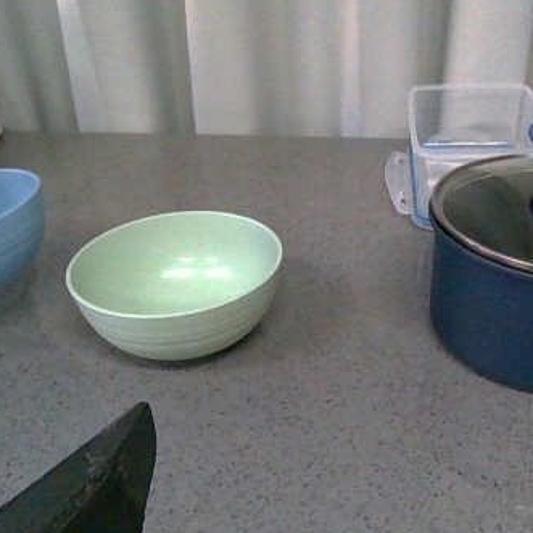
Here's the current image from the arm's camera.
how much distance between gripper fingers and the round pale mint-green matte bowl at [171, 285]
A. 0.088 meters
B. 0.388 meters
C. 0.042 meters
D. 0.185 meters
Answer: B
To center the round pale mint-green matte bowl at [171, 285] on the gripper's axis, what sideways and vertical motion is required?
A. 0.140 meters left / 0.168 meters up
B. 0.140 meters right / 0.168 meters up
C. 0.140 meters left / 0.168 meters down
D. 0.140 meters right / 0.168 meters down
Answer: C
